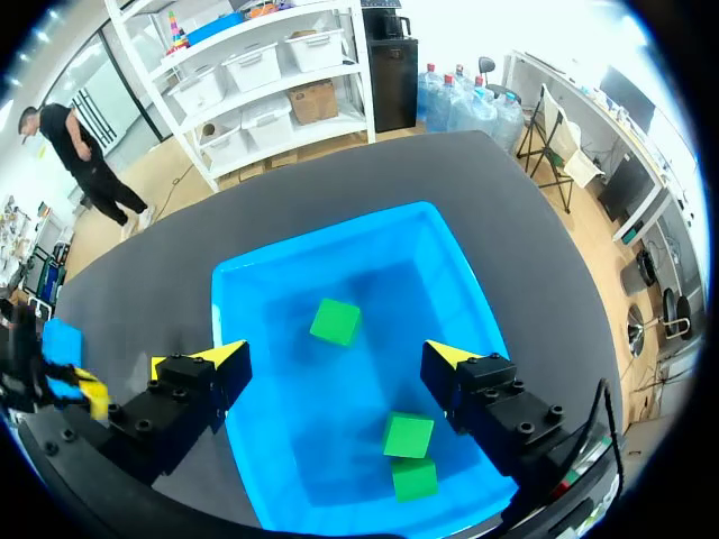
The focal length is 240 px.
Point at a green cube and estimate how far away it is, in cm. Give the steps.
Pixel: (335, 325)
Endpoints: (317, 314), (356, 329)
Size in pixels = √((356 − 317)² + (329 − 314)²) = 42 px
Real size ≈ 3.0 cm
Depth = focal length × real size / size in pixels = 240 × 3.0 / 42 = 17.1 cm
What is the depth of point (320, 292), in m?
0.210
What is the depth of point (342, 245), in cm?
16.7
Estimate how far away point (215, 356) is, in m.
0.092
